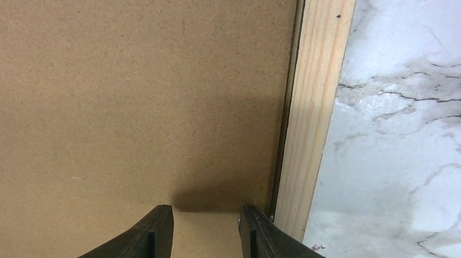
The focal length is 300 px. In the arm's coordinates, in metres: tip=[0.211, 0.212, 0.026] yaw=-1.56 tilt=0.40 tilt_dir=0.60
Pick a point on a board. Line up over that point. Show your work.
Board: at (125, 87)
Where the gripper would land: (211, 201)
Offset right in the picture ≈ -0.037 m
Offset up in the picture ≈ 0.058 m
Picture right, in the arm's axes = (cos(yaw), sin(yaw)) = (cos(-1.56), sin(-1.56)) = (0.011, -1.000)
Picture up, in the arm's axes = (-sin(yaw), cos(yaw)) = (1.000, 0.011)
Move = offset right × picture right + offset up × picture up = -0.037 × (0.011, -1.000) + 0.058 × (1.000, 0.011) = (0.058, 0.038) m
Target = tip + move = (0.211, 0.212) + (0.058, 0.038) = (0.269, 0.250) m
Length of the move = √(0.058² + 0.038²) = 0.069 m
Lined up before moving (within 0.02 m)? 0.069 ≥ 0.02, so no
